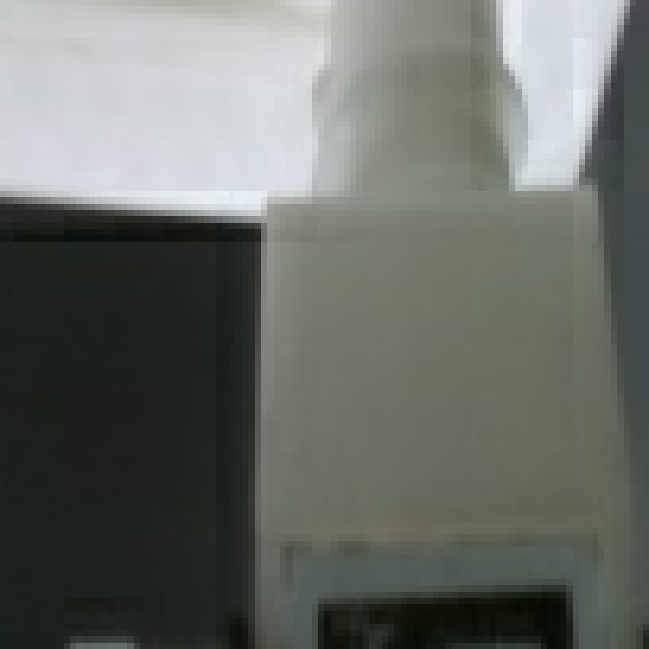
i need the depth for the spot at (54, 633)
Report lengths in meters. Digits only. 0.304
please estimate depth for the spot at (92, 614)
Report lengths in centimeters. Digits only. 30.0
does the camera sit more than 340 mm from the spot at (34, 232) no
